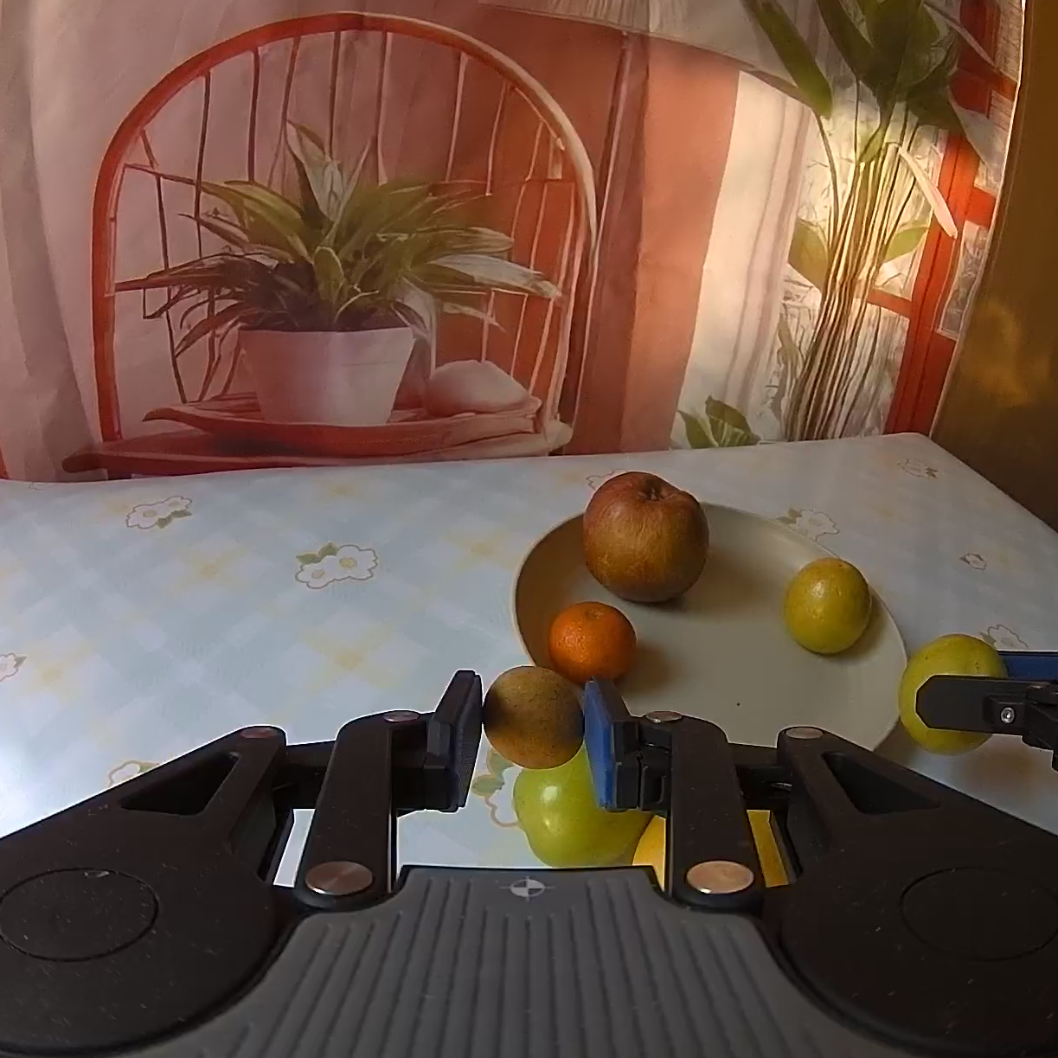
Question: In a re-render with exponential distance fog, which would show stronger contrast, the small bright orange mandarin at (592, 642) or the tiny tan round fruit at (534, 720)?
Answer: The tiny tan round fruit.

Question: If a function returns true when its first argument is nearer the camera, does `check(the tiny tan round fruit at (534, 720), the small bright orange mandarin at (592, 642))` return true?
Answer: Yes.

